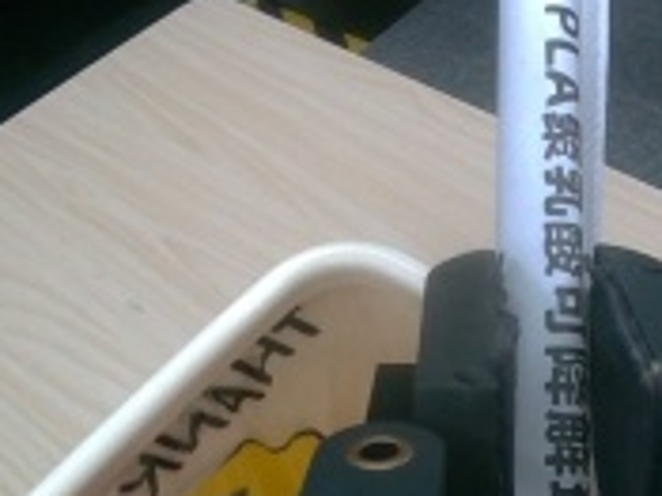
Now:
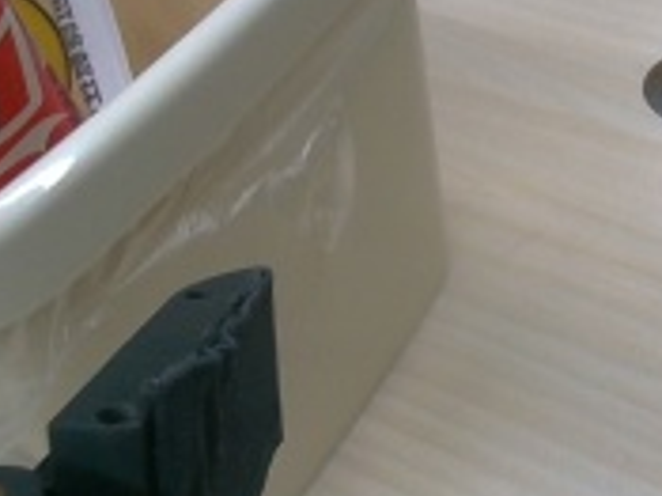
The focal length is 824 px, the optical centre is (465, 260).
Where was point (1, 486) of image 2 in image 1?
on the gripper
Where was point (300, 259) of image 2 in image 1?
out of view
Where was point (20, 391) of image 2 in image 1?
out of view
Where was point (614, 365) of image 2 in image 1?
out of view
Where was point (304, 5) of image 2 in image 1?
out of view
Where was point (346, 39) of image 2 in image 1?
out of view
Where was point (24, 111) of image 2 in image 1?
out of view
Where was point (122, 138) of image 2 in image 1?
out of view
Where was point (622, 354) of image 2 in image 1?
out of view
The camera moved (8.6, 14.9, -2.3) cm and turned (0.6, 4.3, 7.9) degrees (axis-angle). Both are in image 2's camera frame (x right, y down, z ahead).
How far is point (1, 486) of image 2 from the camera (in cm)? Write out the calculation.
In image 1: it moves with the camera, so can't triangulate
Estimated depth ≈ 6.5 cm
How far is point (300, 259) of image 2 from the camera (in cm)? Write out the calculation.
In image 1: out of view, so can't triangulate
Estimated depth ≈ 18.9 cm
